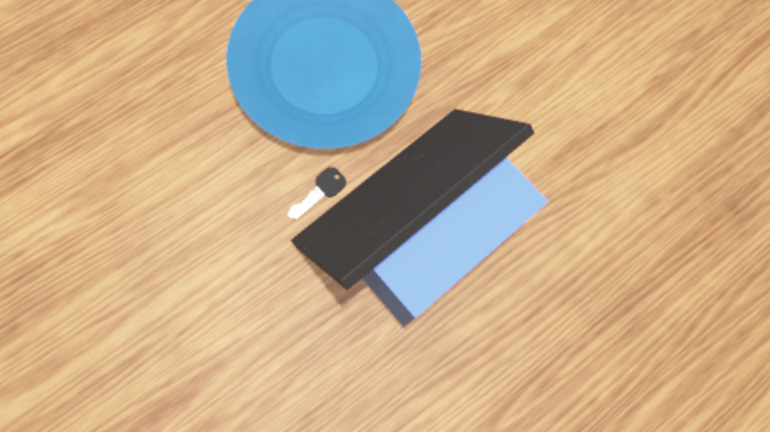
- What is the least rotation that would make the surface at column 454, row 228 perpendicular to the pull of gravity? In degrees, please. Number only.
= 0
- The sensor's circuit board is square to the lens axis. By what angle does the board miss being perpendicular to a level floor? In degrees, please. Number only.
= 74
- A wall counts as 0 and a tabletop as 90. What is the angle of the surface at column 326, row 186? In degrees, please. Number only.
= 88
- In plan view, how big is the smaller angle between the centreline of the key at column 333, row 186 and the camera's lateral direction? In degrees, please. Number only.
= 43
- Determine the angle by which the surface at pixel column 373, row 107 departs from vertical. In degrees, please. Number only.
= 67
